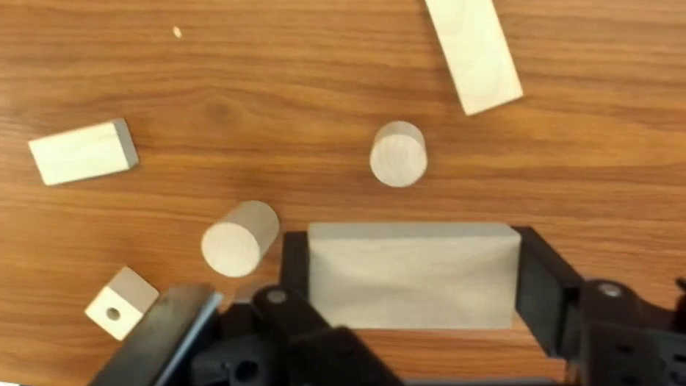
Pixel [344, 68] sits 12 inches from the camera.
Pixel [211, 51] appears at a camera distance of 12 inches.
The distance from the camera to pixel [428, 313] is 6 inches.
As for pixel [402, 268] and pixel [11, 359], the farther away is pixel [11, 359].
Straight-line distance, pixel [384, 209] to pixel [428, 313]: 7 inches.
